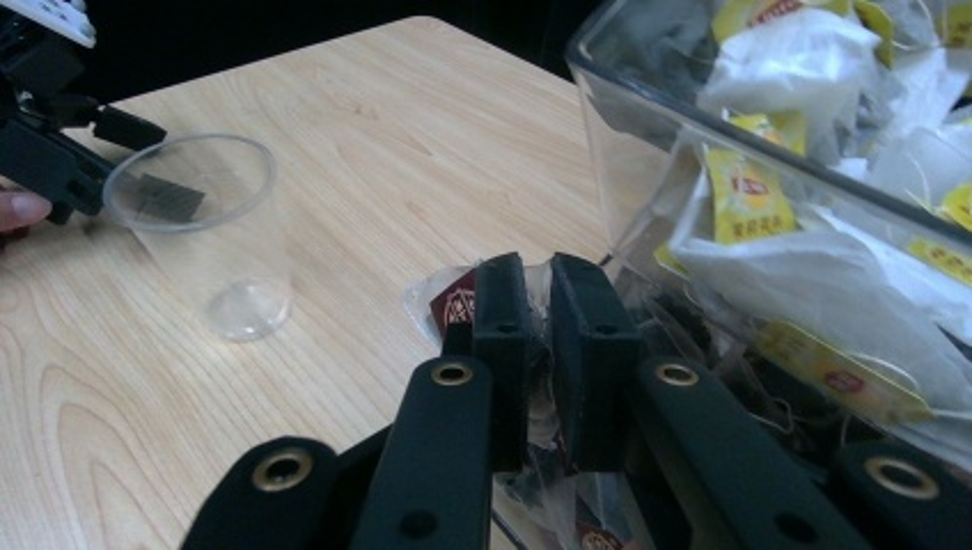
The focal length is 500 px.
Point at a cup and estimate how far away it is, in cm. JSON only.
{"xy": [186, 191], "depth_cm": 24.9}
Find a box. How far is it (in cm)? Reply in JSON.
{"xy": [849, 310], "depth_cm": 9.3}
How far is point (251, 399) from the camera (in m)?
0.250
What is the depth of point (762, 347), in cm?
12.4
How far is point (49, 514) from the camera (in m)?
0.209
